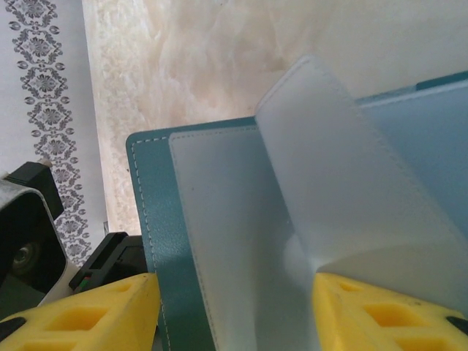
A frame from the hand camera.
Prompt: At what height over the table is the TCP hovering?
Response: I'd estimate 3.9cm.

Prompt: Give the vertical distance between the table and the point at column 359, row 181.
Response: Its height is 1.6cm.

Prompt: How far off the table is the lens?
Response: The camera is at 8.4cm.

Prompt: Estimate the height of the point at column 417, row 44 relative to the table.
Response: It's 0.0cm up.

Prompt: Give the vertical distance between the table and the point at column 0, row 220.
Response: It's 9.7cm up.

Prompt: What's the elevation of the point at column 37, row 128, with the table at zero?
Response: It's 9.3cm up.

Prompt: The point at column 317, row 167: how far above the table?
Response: It's 2.0cm up.

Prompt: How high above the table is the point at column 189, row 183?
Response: Its height is 4.8cm.

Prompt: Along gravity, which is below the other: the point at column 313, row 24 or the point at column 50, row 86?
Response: It's the point at column 313, row 24.

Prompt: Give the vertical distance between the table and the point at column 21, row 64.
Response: It's 9.8cm up.

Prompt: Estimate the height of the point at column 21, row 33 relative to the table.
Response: It's 9.0cm up.

